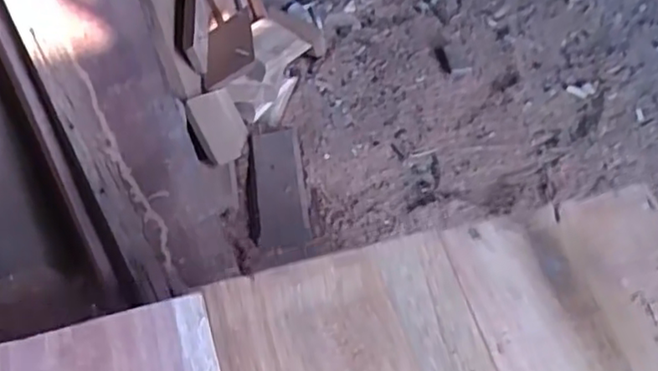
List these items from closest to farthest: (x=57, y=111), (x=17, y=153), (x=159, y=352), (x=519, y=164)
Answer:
(x=159, y=352), (x=57, y=111), (x=17, y=153), (x=519, y=164)

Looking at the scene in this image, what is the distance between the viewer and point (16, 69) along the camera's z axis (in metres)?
0.960

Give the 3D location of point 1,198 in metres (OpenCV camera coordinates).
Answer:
(-0.577, 0.023, 1.139)

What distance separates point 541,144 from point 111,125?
0.894 metres

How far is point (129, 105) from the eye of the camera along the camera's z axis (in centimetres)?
102.1

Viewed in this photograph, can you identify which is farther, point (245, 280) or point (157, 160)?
point (157, 160)

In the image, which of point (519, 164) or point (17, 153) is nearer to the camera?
point (17, 153)

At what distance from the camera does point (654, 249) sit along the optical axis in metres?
0.561

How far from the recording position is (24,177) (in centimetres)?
111.4

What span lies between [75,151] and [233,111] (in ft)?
1.554

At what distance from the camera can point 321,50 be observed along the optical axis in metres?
1.532

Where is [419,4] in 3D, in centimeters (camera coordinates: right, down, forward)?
(22.1, -44.3, 166.8)

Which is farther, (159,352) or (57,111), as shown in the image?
(57,111)

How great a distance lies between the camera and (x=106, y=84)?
3.257ft

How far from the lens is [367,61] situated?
5.060 feet

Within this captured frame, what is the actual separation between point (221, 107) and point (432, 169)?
1.498 feet

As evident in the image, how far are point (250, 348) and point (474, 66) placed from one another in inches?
48.47

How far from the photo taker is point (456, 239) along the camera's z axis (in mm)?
533

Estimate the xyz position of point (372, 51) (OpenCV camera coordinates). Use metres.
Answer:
(0.100, -0.310, 1.564)

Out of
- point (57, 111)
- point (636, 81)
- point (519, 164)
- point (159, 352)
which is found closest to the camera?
point (159, 352)

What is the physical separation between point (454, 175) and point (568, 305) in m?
0.911

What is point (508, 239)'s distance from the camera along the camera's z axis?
0.531 meters

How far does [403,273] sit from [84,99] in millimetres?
660
